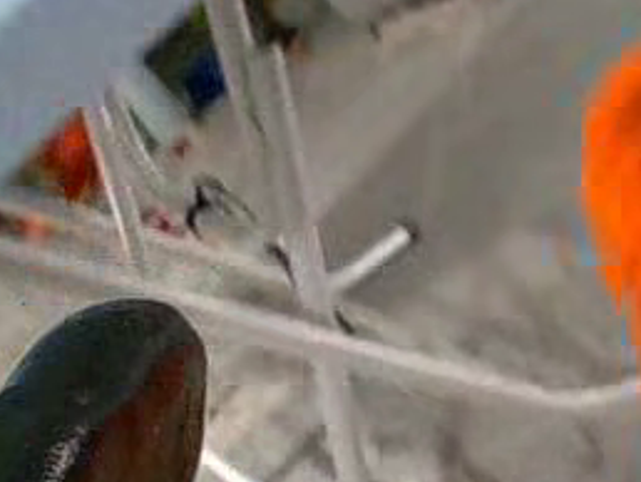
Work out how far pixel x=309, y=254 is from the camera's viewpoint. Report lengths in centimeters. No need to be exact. 75
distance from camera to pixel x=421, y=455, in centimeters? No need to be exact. 106
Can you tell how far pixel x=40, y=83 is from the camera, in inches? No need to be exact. 15
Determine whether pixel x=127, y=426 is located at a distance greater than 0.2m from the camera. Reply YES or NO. NO
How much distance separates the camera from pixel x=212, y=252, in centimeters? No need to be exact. 108
